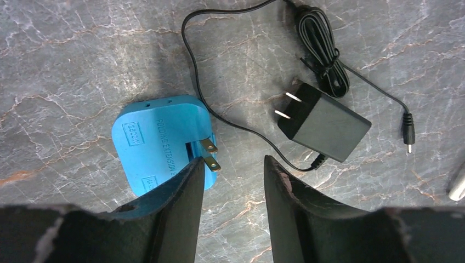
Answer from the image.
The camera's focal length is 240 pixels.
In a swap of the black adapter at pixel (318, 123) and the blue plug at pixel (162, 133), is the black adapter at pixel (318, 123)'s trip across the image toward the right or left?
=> left
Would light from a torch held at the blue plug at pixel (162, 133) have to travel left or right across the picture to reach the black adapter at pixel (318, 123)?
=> right
